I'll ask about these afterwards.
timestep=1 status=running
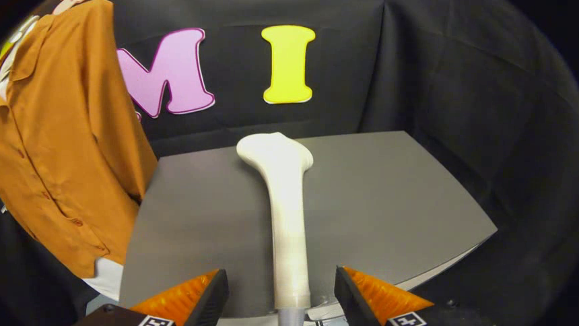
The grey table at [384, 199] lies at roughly twenty-nine centimetres from the camera.
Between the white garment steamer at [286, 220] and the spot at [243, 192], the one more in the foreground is the white garment steamer at [286, 220].
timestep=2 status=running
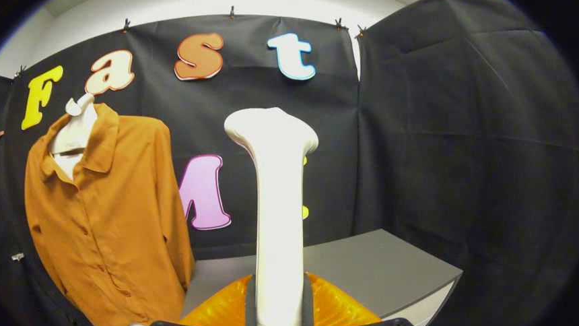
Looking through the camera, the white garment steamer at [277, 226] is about twelve centimetres away.
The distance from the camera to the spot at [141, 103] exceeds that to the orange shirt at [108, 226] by thirty-seven centimetres.
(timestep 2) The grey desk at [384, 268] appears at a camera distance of thirty-eight centimetres.
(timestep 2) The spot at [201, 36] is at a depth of seventy-two centimetres.
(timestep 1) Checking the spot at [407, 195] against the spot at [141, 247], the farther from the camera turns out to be the spot at [407, 195].
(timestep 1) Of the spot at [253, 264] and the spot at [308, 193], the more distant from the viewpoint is the spot at [308, 193].
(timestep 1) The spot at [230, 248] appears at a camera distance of twenty-three centimetres.
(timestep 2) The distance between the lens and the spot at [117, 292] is twenty-seven centimetres.
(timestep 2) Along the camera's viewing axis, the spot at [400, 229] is seventy-seven centimetres out.
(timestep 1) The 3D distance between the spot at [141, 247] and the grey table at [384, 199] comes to thirty-four centimetres.
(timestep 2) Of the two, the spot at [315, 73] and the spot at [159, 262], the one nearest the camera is the spot at [159, 262].
